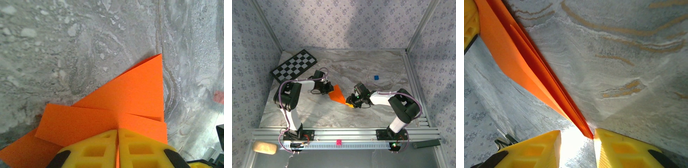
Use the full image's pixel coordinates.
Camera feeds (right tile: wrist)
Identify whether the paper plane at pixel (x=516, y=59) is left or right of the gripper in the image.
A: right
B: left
B
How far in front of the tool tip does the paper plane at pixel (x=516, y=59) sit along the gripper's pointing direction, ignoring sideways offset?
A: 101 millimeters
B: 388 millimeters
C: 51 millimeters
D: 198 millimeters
C
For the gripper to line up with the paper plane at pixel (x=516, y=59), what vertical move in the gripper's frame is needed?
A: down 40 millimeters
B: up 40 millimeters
B
